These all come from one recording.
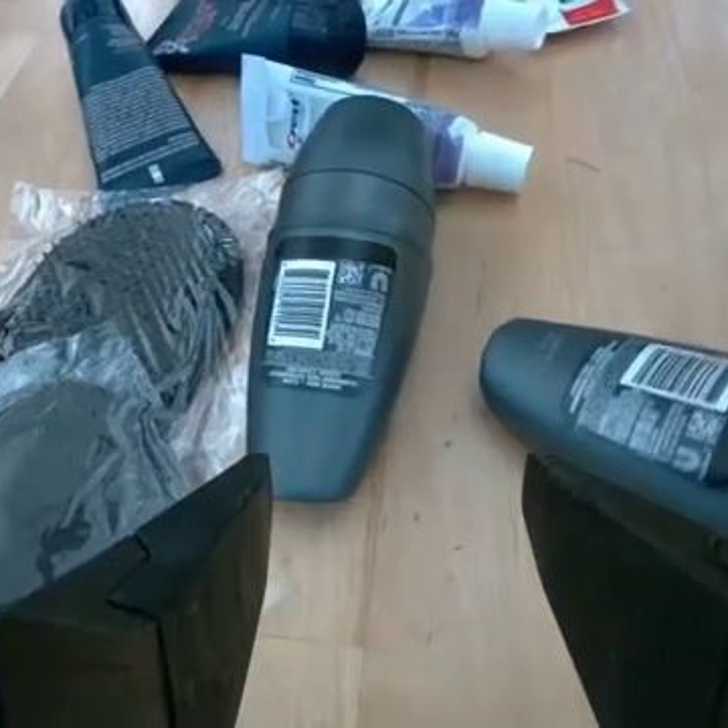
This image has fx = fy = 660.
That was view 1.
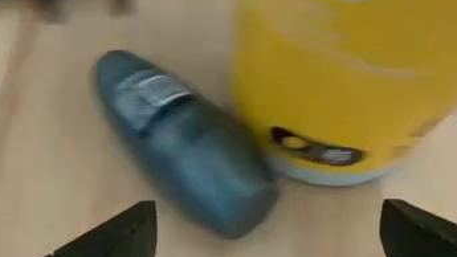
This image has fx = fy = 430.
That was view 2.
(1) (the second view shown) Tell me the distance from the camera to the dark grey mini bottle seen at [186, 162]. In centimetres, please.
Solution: Looks like 17 cm.
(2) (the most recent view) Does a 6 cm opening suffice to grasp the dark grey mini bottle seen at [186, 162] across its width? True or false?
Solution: true
